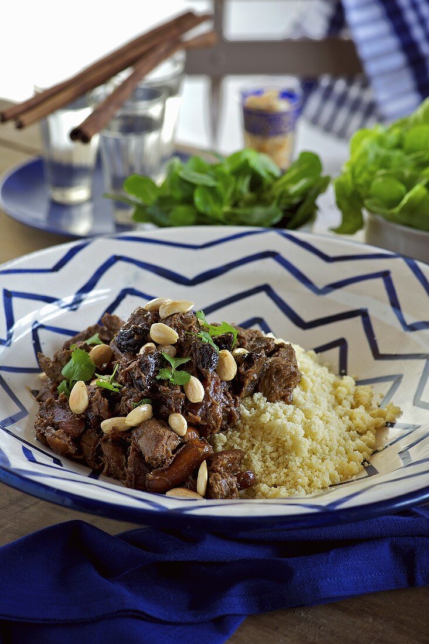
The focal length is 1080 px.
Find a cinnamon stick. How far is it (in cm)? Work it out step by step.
Location: (132, 82)
Endpoints: (70, 137), (212, 31)
Apparent size = sqrt((212 - 70)**2 + (137 - 31)**2) = 177 px
Physical size ~ 15.8 cm
Depth = focal length * physical size / apparent size = 1080 * 15.8 / 177 = 96.4 cm
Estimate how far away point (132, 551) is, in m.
0.655
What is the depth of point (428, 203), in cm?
84.2
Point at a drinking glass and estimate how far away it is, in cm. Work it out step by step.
Location: (131, 141)
Endpoints: (118, 221), (140, 85)
Apparent size = sqrt((140 - 118)**2 + (221 - 85)**2) = 138 px
Physical size ~ 12.7 cm
Depth = focal length * physical size / apparent size = 1080 * 12.7 / 138 = 99.4 cm
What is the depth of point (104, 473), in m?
0.684
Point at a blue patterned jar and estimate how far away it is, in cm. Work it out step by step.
Location: (271, 120)
Endpoints: (269, 86), (279, 167)
Apparent size = sqrt((279 - 269)**2 + (167 - 86)**2) = 82 px
Physical size ~ 8.2 cm
Depth = focal length * physical size / apparent size = 1080 * 8.2 / 82 = 108.0 cm
